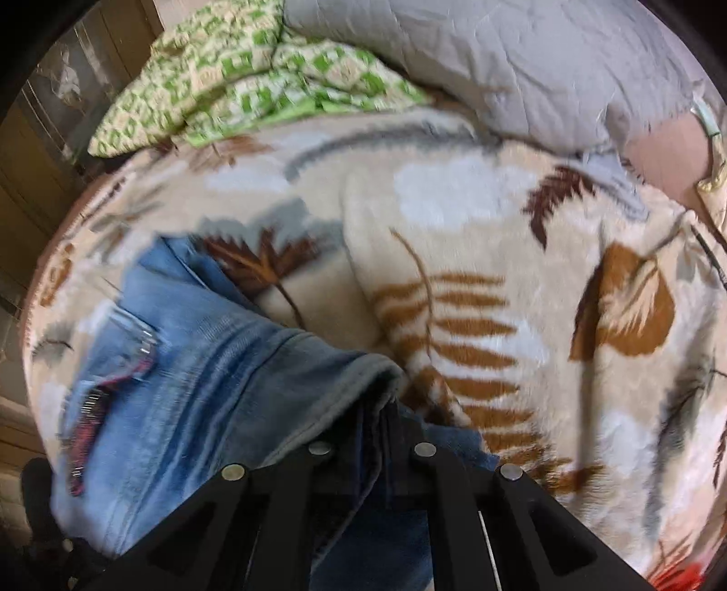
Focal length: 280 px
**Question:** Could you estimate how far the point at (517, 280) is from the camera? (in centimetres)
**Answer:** 16.1

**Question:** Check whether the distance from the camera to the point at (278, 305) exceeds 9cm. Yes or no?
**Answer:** yes

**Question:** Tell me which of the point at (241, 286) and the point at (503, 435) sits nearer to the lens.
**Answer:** point at (503, 435)

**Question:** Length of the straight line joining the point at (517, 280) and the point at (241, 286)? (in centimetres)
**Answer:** 18.4

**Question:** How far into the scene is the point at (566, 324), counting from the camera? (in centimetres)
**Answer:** 14.6

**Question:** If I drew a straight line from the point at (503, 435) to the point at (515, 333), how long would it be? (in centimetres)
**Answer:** 5.9

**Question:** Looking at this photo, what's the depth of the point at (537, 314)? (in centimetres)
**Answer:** 15.1

